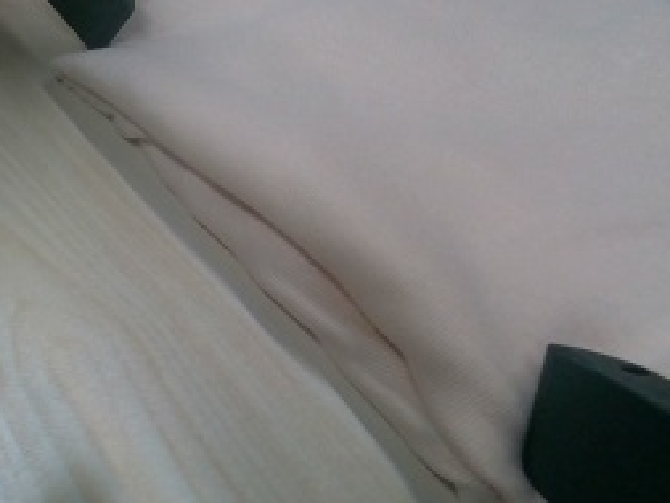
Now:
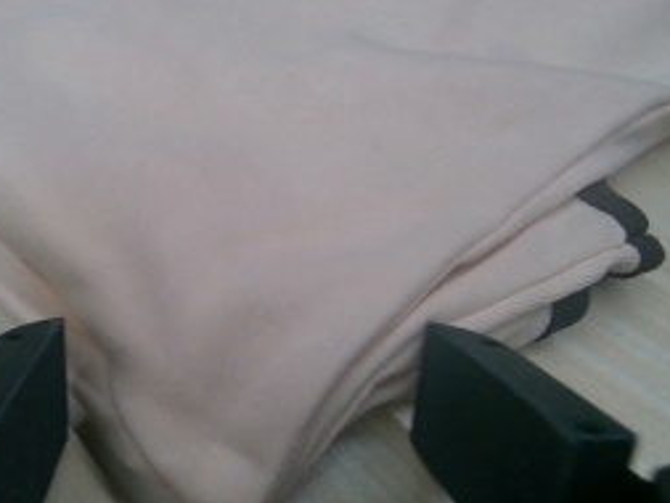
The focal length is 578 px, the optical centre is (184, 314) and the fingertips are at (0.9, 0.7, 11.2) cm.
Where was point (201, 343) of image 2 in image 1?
[527, 360]
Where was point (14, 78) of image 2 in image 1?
[275, 74]
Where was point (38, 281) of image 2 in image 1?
[329, 284]
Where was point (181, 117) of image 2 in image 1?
[462, 111]
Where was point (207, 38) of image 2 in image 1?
[477, 19]
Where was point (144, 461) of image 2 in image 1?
[473, 476]
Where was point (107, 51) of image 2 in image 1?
[367, 41]
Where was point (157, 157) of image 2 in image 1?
[443, 156]
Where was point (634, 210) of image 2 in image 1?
out of view
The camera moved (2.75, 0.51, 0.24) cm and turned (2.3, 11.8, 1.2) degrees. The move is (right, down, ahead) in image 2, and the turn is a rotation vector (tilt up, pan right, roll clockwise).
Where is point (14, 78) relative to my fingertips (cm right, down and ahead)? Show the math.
Match in image 1: (275, 74)
Lens distortion: small
With the camera's turn undone = (275, 74) rotated by (-2.3, -11.8, -1.2) degrees = (150, 102)
Disparity in x = 150 − 14 = 136 px
Pixels from centre = 150 − 184 = -34 px
Depth = (focal length × move right − pixels from centre × move ahead) / disparity = (578 × 2.75 − (-34) × 0.24) / 136 = (1589.5 − (-8.16)) / 136 = 1597.66 / 136 = 11.7 cm
Right of the camera = (x − centre x) × depth / focal length = (14 − 184) × 11.7 / 578 = -3.4 cm
Down from the camera = (y − centre y) × depth / focal length = (78 − 314) × 11.7 / 578 = -4.8 cm
Offset = (right, down, depth) − fingertips = (-3.4, -4.8, 11.7) − (0.9, 0.7, 11.2) = (-4.3, -5.5, 0.5) cm
If I closed now, would that point be between the fingertips? no
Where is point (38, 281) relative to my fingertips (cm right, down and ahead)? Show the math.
Match in image 1: (329, 284)
Lens distortion: small
With the camera's turn undone = (329, 284) rotated by (-2.3, -11.8, -1.2) degrees = (207, 306)
Disparity in x = 207 − 38 = 169 px
Pixels from centre = 207 − 184 = 23 px
Depth = (focal length × move right − pixels from centre × move ahead) / disparity = (578 × 2.75 − 23 × 0.24) / 169 = (1589.5 − 5.52) / 169 = 1583.98 / 169 = 9.4 cm
Right of the camera = (x − centre x) × depth / focal length = (38 − 184) × 9.4 / 578 = -2.4 cm
Down from the camera = (y − centre y) × depth / focal length = (281 − 314) × 9.4 / 578 = -0.5 cm
Offset = (right, down, depth) − fingertips = (-2.4, -0.5, 9.4) − (0.9, 0.7, 11.2) = (-3.3, -1.2, -1.8) cm
If I closed now, would that point be between the fingertips? maybe
